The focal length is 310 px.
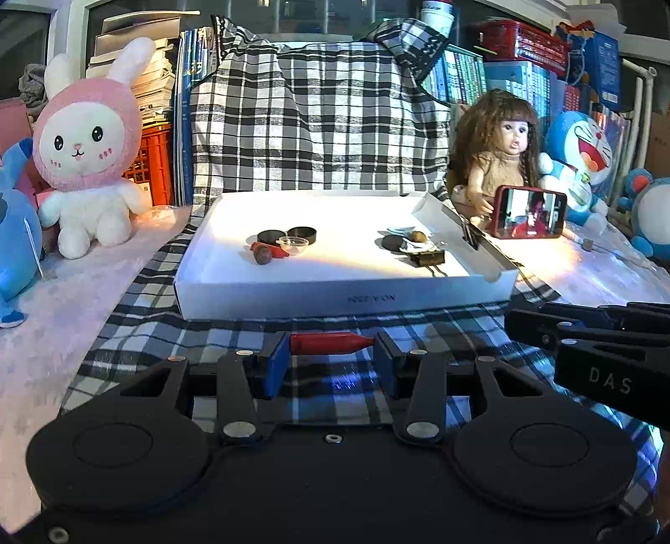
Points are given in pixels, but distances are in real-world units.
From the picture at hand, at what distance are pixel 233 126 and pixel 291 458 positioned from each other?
0.441 meters

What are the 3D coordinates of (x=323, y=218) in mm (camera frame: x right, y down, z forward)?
(-13, -60, 412)

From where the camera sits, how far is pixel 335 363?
7.96 inches

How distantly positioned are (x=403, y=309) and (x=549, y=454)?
0.209 meters

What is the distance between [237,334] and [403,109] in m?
0.405

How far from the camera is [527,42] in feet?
1.471

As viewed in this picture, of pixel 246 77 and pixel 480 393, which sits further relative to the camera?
pixel 246 77

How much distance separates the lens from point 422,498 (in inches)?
1.59

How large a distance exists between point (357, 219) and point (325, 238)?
0.071 m

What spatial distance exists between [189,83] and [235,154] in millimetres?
152

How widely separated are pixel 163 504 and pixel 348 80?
1.636 ft

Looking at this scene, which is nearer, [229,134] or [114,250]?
[114,250]

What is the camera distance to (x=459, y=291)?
252 millimetres

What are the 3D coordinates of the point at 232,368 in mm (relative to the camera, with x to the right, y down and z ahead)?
(-31, 32, 88)

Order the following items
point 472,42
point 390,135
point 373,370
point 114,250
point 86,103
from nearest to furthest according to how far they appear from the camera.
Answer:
1. point 373,370
2. point 86,103
3. point 114,250
4. point 390,135
5. point 472,42

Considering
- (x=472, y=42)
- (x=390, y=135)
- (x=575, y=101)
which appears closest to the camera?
(x=390, y=135)

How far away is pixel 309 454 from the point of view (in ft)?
0.175

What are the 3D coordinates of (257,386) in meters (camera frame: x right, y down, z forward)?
(-0.025, 0.040, 0.095)

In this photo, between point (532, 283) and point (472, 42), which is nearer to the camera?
point (532, 283)

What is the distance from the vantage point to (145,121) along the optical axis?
0.362 m

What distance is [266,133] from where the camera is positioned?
0.407m

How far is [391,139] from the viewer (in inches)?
17.61

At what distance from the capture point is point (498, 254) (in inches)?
11.49
